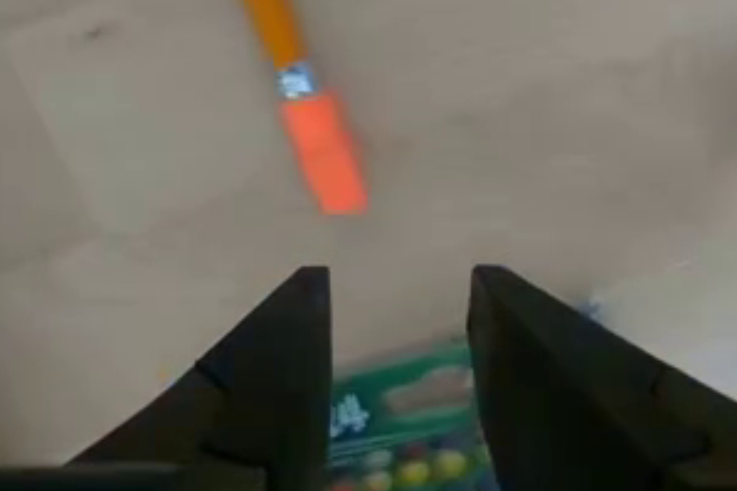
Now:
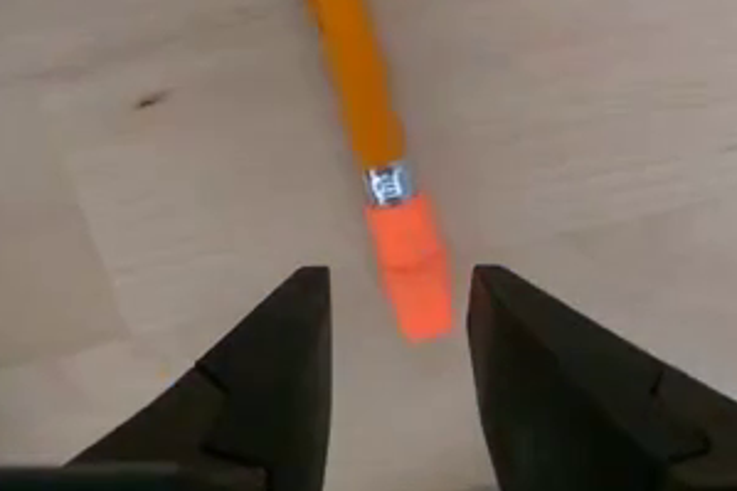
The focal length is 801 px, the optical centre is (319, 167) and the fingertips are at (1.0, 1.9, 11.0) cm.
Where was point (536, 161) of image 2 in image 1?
[418, 54]
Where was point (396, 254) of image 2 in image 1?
[309, 141]
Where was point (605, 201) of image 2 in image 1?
[480, 82]
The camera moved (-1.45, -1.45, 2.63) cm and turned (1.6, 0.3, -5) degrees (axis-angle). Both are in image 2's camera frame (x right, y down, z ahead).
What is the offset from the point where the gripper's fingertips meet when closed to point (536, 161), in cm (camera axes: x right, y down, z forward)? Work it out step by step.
Match in image 1: (418, 54)
Lens distortion: small
Corrected for the turn = (418, 54) rotated by (-1.6, -0.3, 5) degrees = (422, 86)
Shift in x = 422 - 536 = -114 px
Pixels from centre = 422 - 319 = 103 px
Depth = (focal length * move right - pixels from centre * move ahead) / shift = (801 * (-1.45) - 103 * 2.63) / (-114) = (-1161.45 - 270.89) / (-114) = -1432.34 / (-114) = 12.6 cm
Right of the camera = (x - centre x) * depth / focal length = (536 - 319) * 12.6 / 801 = 3.4 cm
Down from the camera = (y - centre y) * depth / focal length = (161 - 167) * 12.6 / 801 = -0.1 cm
From the fingertips = (right, down, depth) - fingertips = (3.4, -0.1, 12.6) - (1.0, 1.9, 11.0) = (2.4, -2.0, 1.6) cm
Between the fingers? no
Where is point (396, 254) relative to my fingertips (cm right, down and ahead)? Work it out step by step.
Match in image 1: (309, 141)
Lens distortion: small
Corrected for the turn = (309, 141) rotated by (-1.6, -0.3, 5) degrees = (306, 162)
Shift in y = 162 - 254 = -92 px
Pixels from centre = 162 - 167 = -5 px
Depth = (focal length * move down - pixels from centre * move ahead) / shift = (801 * (-1.45) - (-5) * 2.63) / (-92) = (-1161.45 - (-13.15)) / (-92) = -1148.3 / (-92) = 12.5 cm
Right of the camera = (x - centre x) * depth / focal length = (396 - 319) * 12.5 / 801 = 1.2 cm
Down from the camera = (y - centre y) * depth / focal length = (254 - 167) * 12.5 / 801 = 1.4 cm
From the fingertips = (right, down, depth) - fingertips = (1.2, 1.4, 12.5) - (1.0, 1.9, 11.0) = (0.2, -0.5, 1.5) cm
Between the fingers? no
